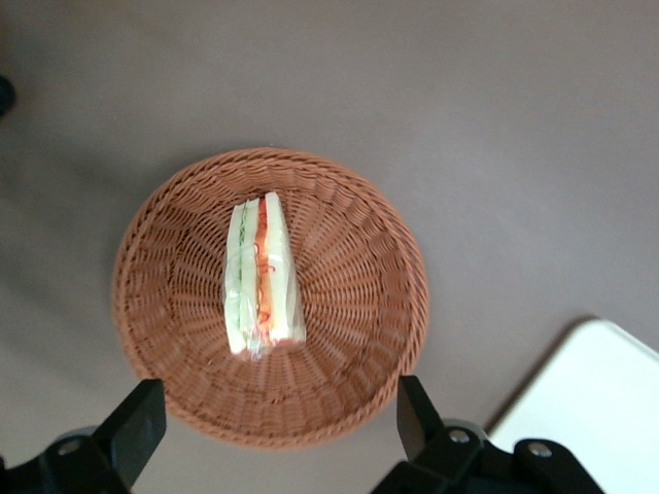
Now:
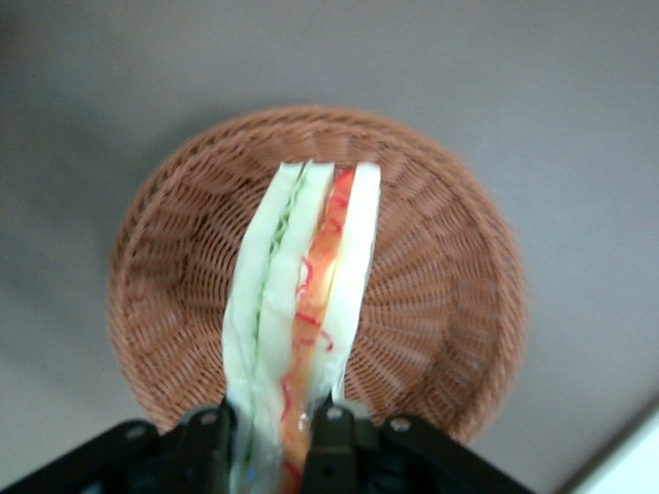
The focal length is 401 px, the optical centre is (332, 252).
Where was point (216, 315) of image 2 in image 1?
[198, 307]
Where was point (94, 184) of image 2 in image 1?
[98, 208]
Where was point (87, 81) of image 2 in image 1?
[93, 129]
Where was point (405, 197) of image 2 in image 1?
[339, 211]
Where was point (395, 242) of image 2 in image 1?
[334, 244]
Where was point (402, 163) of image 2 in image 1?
[334, 187]
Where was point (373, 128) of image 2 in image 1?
[310, 162]
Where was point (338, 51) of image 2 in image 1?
[285, 105]
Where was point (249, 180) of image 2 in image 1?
[221, 202]
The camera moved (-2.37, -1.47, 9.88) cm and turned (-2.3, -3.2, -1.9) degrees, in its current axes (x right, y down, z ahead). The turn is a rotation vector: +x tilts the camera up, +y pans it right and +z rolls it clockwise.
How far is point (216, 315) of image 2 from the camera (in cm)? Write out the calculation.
Same point in image 1: (198, 307)
Lens distortion: small
Corrected for the turn = (198, 307) rotated by (2.3, 3.2, 1.9) degrees = (222, 286)
Disparity in y = 286 - 315 = -29 px
Pixels from centre = 286 - 252 = 34 px
Depth = (focal length * move down - pixels from centre * move ahead) / disparity = (401 * (-1.47) - 34 * 9.88) / (-29) = (-589.47 - 335.92) / (-29) = -925.39 / (-29) = 31.9 cm
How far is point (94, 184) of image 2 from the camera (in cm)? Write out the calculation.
Same point in image 1: (98, 208)
Lens distortion: small
Corrected for the turn = (98, 208) rotated by (2.3, 3.2, 1.9) degrees = (128, 186)
Disparity in x = 128 - 94 = 34 px
Pixels from centre = 128 - 332 = -204 px
Depth = (focal length * move right - pixels from centre * move ahead) / disparity = (401 * (-2.37) - (-204) * 9.88) / 34 = (-950.37 - (-2015.52)) / 34 = 1065.15 / 34 = 31.3 cm
